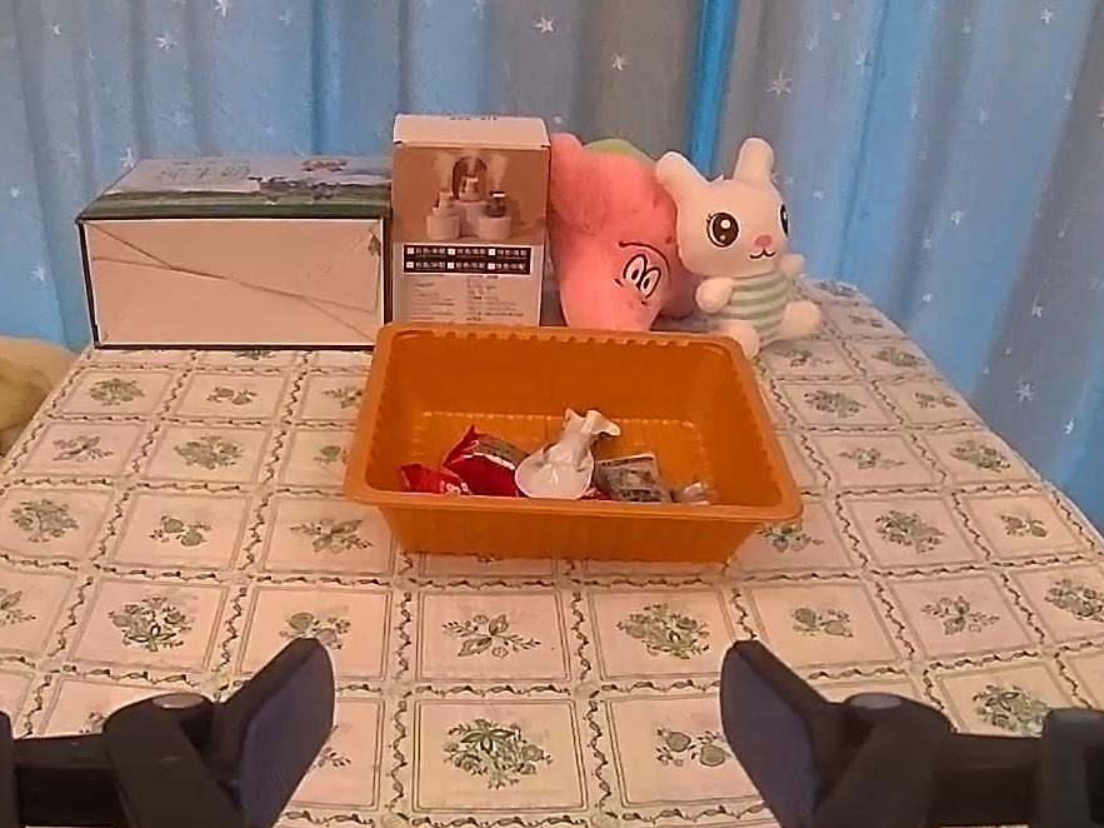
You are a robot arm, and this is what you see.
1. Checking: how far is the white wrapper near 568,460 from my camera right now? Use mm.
around 632 millimeters
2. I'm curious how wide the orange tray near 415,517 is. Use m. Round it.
around 0.28 meters
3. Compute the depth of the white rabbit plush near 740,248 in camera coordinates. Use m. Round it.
around 0.80 meters
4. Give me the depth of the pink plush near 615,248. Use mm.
around 828 millimeters
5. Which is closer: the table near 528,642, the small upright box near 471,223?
the table
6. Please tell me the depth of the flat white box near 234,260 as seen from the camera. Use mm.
around 770 millimeters
